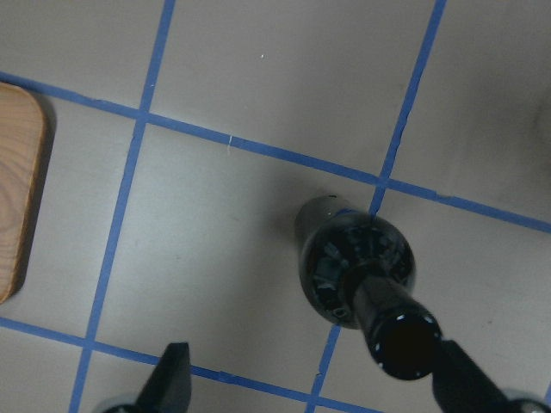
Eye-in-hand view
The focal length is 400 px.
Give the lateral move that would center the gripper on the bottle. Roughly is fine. Around 31 mm right.
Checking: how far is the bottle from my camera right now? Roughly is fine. It's roughly 217 mm from the lens.
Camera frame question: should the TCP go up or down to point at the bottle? Up, as the camera sees it.
